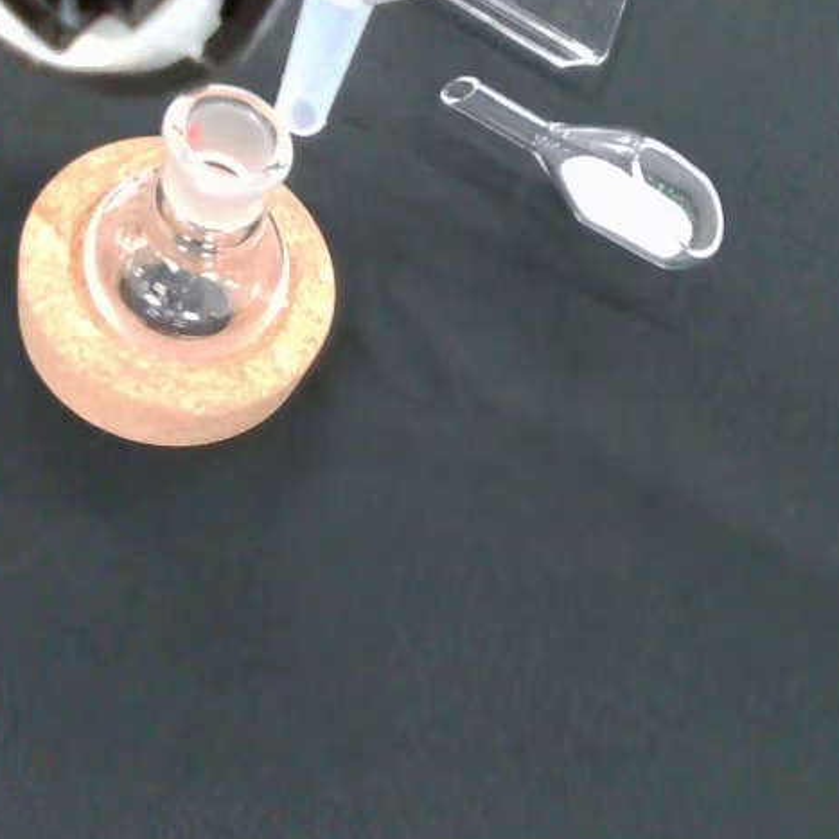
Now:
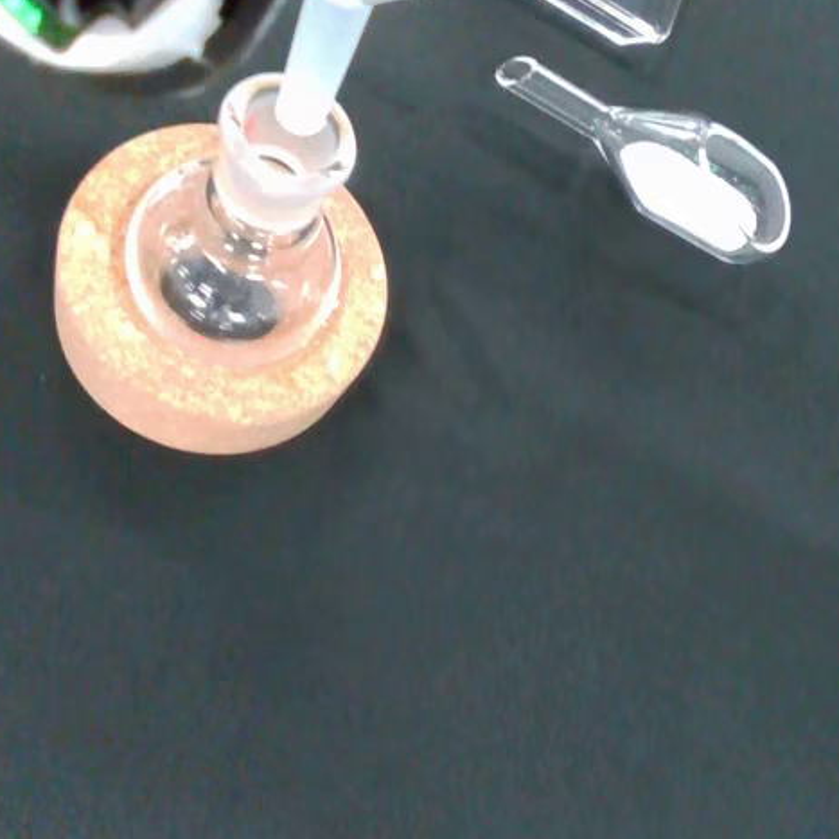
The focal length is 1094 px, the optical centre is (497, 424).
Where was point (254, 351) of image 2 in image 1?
[206, 346]
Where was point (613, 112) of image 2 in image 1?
[551, 127]
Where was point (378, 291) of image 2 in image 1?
[326, 292]
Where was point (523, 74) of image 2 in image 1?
[466, 93]
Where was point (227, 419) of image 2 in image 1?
[180, 409]
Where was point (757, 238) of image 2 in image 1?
[691, 245]
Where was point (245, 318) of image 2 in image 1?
[198, 316]
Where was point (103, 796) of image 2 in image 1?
[64, 769]
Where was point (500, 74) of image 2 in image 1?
[445, 93]
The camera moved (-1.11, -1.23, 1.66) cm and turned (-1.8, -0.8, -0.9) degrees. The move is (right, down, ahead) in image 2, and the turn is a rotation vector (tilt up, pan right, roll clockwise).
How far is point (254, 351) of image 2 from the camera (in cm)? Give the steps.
Match in image 1: (206, 346)
Lens distortion: small
Corrected for the turn = (206, 346) rotated by (1.8, 0.8, 0.9) degrees = (223, 307)
Parallax in y = 307 - 351 = -44 px
Pixels from centre = 307 - 424 = -117 px
Depth = (focal length · move down - pixels from centre · move ahead) / parallax = (1094 · (-1.23) - (-117) · 1.66) / (-44) = (-1345.62 - (-194.22)) / (-44) = -1151.4 / (-44) = 26.2 cm
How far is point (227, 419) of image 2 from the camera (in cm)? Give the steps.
Match in image 1: (180, 409)
Lens distortion: small
Corrected for the turn = (180, 409) rotated by (1.8, 0.8, 0.9) degrees = (197, 370)
Parallax in y = 370 - 419 = -49 px
Pixels from centre = 370 - 424 = -54 px
Depth = (focal length · move down - pixels from centre · move ahead) / parallax = (1094 · (-1.23) - (-54) · 1.66) / (-49) = (-1345.62 - (-89.64)) / (-49) = -1255.98 / (-49) = 25.6 cm
